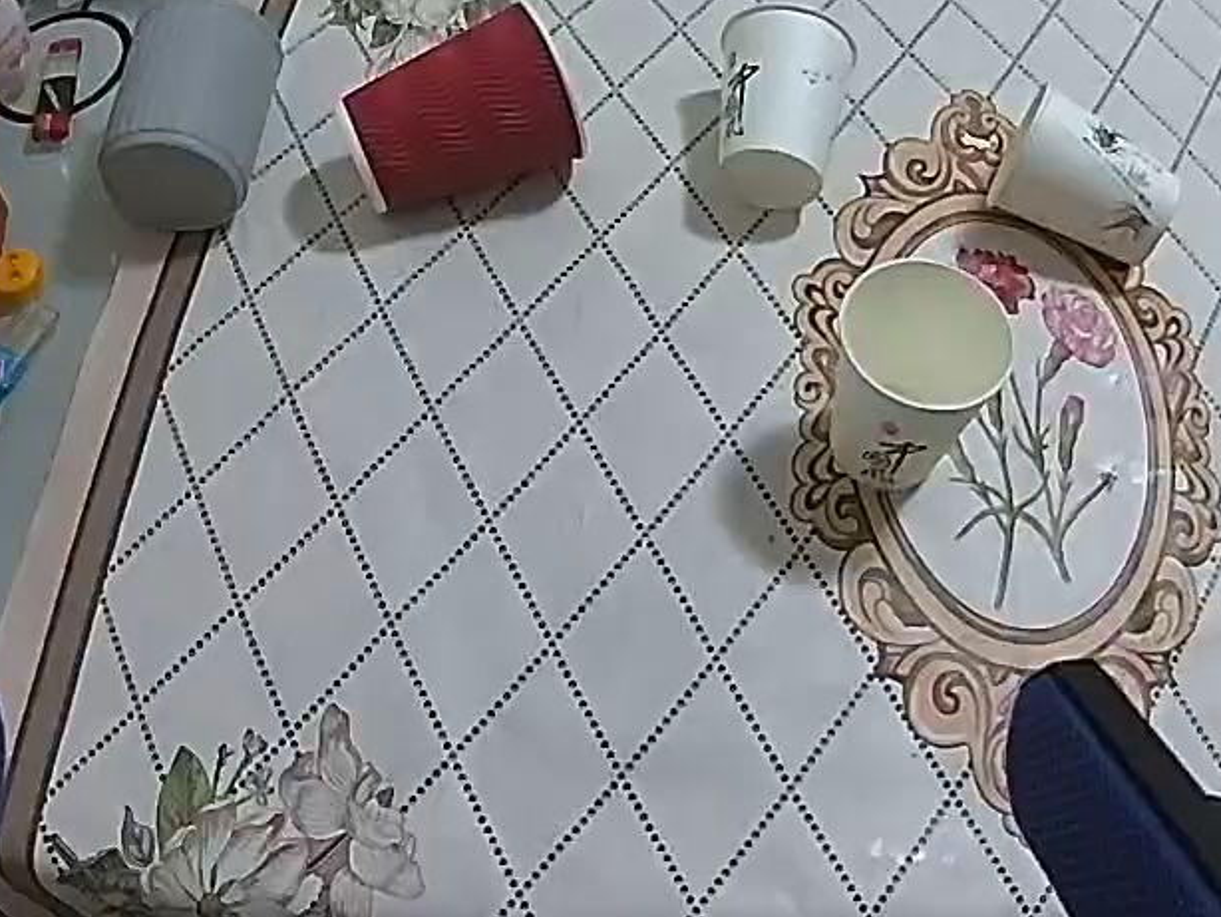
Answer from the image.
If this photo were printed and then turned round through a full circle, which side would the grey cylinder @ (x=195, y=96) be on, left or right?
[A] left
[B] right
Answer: A
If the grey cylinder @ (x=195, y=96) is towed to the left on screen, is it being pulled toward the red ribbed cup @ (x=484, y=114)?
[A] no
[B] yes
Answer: A
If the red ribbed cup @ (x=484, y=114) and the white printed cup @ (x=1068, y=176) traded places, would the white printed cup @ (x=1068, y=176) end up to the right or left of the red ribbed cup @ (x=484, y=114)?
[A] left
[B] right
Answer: A
